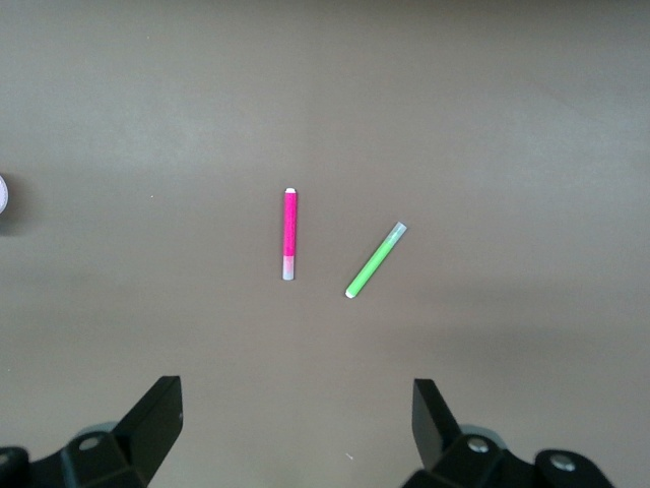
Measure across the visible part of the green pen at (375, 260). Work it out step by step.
Physical size ~ 13.5 cm
Endpoints: (348, 296), (404, 223)
Size in the image = sqrt((404 - 348)**2 + (296 - 223)**2) = 92 px
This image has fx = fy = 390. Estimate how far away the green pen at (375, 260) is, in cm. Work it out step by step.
Distance = focal length * physical size / size in the image = 390 * 13.5 / 92 = 57.2 cm
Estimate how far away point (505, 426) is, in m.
0.621
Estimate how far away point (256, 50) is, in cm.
54.6
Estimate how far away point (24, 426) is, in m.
0.638
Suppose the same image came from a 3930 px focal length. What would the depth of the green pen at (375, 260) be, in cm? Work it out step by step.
Distance = focal length * physical size / size in the image = 3930 * 13.5 / 92 = 576.7 cm
